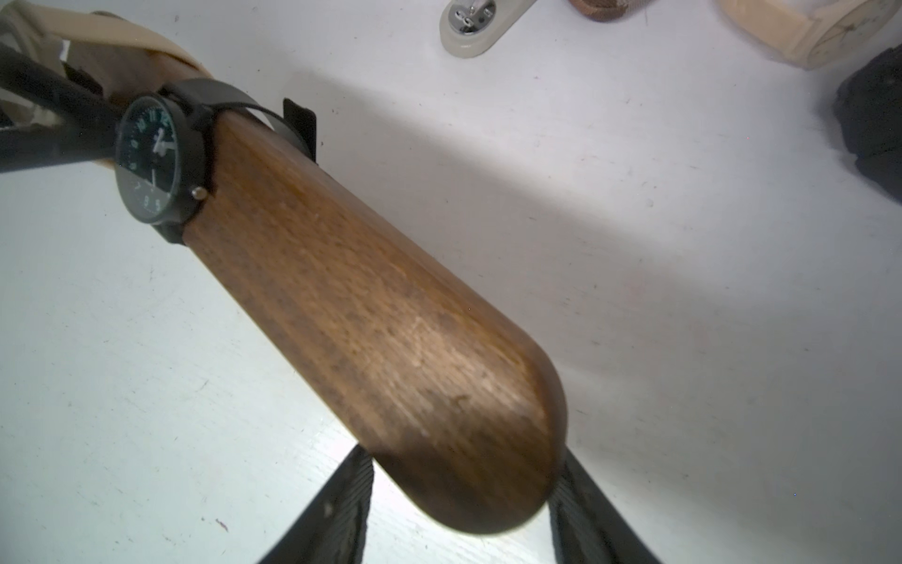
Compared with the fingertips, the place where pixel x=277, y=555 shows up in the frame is lower.
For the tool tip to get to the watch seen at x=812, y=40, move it 15.4 cm to the right, 11.4 cm up and 10.4 cm forward.
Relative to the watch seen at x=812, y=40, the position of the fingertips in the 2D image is lower.
